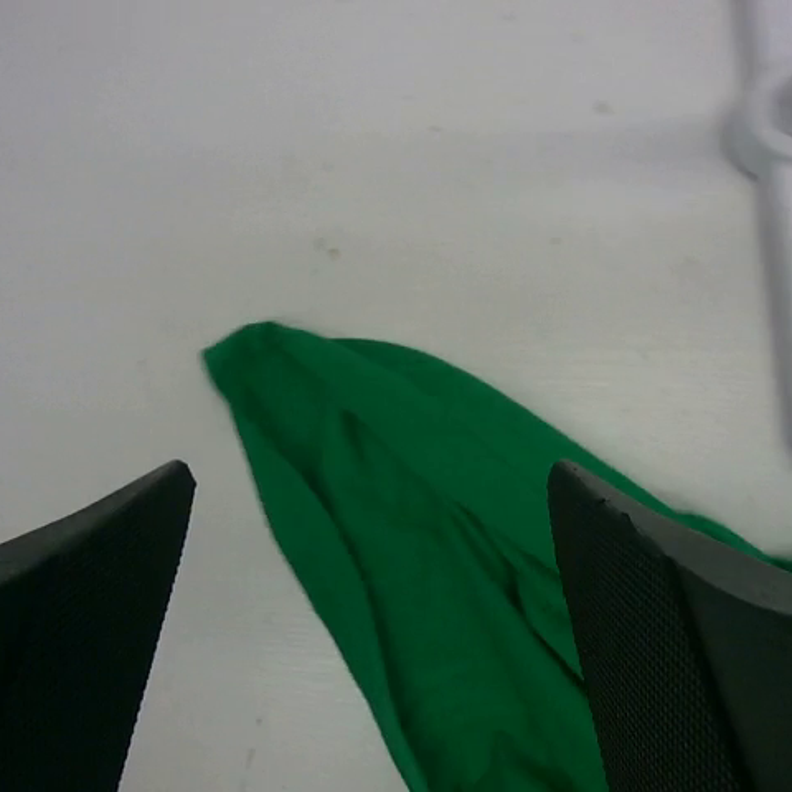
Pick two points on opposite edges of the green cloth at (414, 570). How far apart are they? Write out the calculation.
Real size ≈ 18.1 cm
Edge pixels: (352, 674), (515, 404)
Size in the image = √((515 - 352)² + (674 - 404)²) = 315 px
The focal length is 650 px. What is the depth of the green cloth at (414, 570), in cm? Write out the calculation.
Distance = focal length × real size / size in the image = 650 × 18.1 / 315 = 37.3 cm
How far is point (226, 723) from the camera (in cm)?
38.8
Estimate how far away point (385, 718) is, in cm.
36.4
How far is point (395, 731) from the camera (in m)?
0.362
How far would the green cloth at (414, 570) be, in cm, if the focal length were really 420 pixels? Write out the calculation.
Distance = focal length × real size / size in the image = 420 × 18.1 / 315 = 24.1 cm
